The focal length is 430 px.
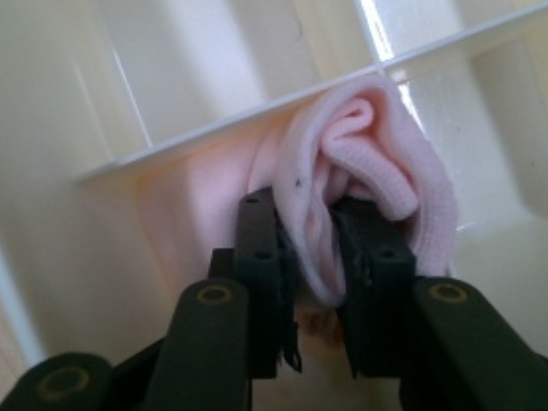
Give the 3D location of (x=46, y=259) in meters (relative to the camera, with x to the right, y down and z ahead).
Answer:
(-0.035, 0.008, 0.067)

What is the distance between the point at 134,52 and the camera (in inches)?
5.00

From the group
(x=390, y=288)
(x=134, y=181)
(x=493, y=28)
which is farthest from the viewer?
(x=134, y=181)

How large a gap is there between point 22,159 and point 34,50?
33 mm

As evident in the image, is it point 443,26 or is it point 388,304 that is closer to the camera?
point 388,304

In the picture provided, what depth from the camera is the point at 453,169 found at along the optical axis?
5.24 inches

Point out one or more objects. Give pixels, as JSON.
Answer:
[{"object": "white divider", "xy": [175, 139]}, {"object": "cloth", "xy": [380, 151]}]

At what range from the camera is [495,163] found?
0.13 m

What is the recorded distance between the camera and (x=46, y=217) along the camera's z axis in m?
0.07

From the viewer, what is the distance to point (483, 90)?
0.432ft

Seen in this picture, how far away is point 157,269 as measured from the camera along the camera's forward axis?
0.13 meters

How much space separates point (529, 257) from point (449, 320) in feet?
0.28

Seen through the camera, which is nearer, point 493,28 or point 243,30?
point 493,28

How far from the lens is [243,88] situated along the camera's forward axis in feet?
0.42

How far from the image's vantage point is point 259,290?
73mm

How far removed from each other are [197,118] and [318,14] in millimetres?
47

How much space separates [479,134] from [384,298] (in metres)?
0.08

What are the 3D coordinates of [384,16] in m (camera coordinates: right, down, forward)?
(0.033, -0.057, 0.129)
